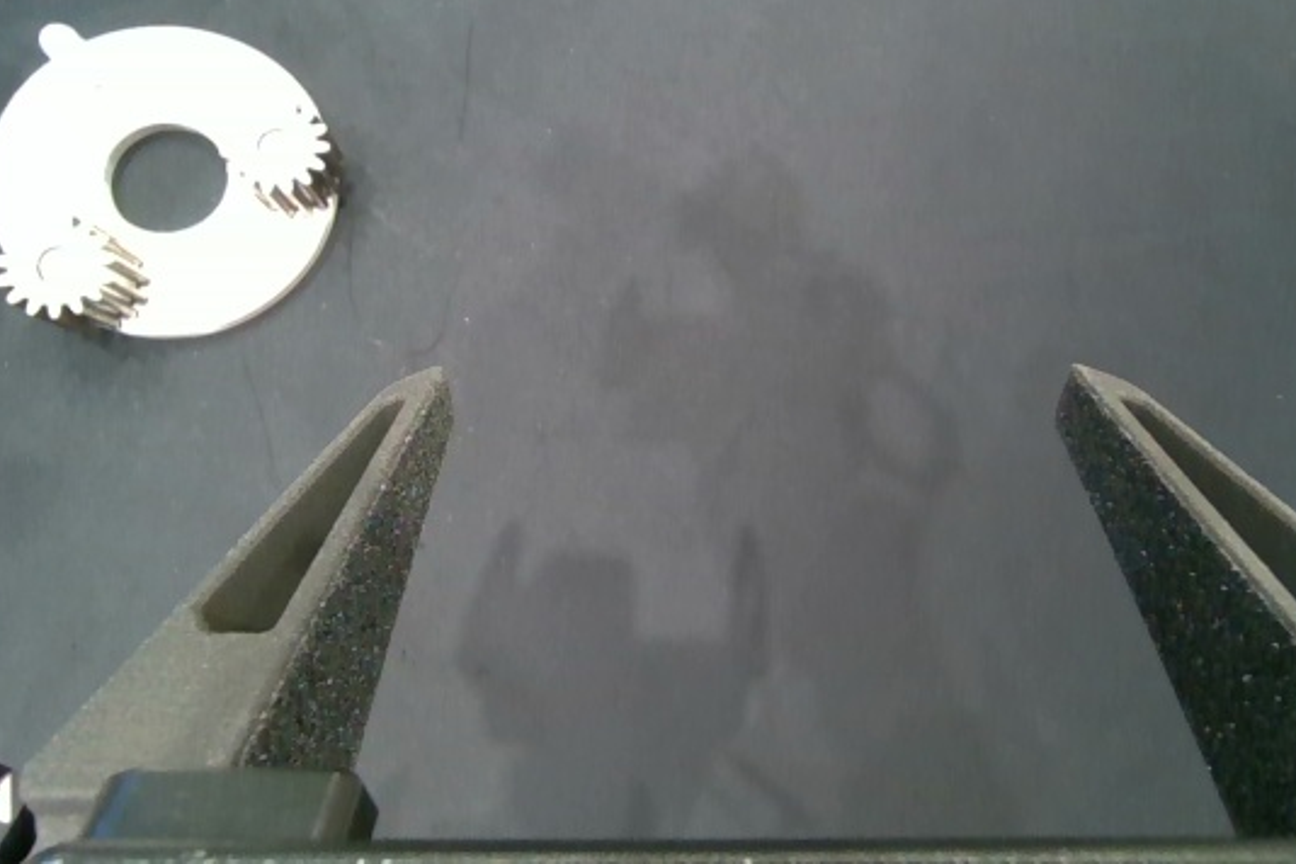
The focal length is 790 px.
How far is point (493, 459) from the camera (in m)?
0.346
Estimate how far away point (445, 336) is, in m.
0.350
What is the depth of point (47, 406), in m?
0.325
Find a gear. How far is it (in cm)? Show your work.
Location: (76, 277)
Edge pixels: (64, 318), (78, 222)
Size in pixels = sqrt((78 - 64)**2 + (318 - 222)**2) = 97 px
True size ~ 3.8 cm
Distance from the camera = focal length * true size / size in pixels = 790 * 3.8 / 97 = 30.9 cm
